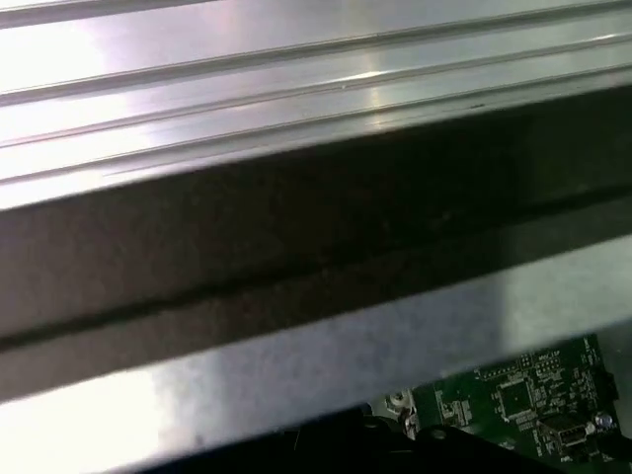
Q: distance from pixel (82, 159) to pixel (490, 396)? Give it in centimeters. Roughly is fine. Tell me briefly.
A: Approximately 22 cm.
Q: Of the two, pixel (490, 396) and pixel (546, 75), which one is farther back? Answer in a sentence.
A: It would be pixel (546, 75).
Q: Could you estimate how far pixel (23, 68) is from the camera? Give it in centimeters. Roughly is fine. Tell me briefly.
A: Maybe 19 cm.
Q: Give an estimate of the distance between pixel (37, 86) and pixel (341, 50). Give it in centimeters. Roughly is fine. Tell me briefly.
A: Just about 15 cm.
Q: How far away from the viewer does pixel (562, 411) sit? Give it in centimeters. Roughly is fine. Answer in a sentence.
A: It's about 19 cm away.
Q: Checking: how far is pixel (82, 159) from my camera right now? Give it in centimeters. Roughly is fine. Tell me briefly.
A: Maybe 19 cm.
